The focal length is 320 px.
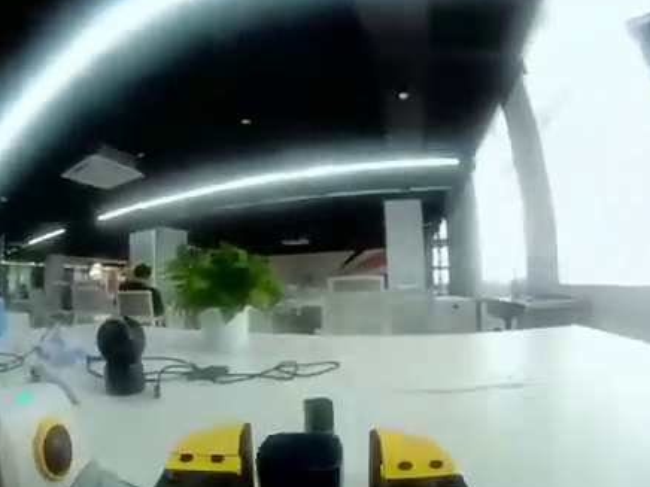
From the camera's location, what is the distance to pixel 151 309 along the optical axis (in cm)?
283.7

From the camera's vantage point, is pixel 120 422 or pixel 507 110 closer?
pixel 120 422

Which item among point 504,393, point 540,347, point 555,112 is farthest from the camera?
point 555,112

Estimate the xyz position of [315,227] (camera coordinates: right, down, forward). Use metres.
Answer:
(-0.155, -0.267, 5.136)

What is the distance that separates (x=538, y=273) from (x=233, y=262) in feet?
7.606

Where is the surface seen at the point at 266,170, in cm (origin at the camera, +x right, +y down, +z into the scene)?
(-79.0, -100.0, 416.8)

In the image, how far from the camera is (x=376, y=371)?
0.646m

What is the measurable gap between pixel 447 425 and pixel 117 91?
126.29 inches

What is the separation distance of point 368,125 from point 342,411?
10.963 ft

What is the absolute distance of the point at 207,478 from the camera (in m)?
0.057

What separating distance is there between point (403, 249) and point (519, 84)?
3412 mm

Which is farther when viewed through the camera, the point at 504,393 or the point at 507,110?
the point at 507,110

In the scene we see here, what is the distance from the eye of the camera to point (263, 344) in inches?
39.96

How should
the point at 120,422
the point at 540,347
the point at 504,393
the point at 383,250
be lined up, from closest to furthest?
1. the point at 120,422
2. the point at 504,393
3. the point at 540,347
4. the point at 383,250

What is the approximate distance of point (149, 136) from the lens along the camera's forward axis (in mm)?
2991

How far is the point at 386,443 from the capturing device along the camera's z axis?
0.083m

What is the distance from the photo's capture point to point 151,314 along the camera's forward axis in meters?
2.824

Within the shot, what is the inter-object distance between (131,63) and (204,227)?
334.0 cm

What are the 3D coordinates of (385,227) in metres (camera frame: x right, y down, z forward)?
(1.006, -0.282, 5.227)

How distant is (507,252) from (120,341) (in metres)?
3.218

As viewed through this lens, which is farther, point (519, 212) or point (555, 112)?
point (519, 212)

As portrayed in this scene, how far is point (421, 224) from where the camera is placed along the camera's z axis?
522.1cm

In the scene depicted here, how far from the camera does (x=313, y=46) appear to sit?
7.057ft
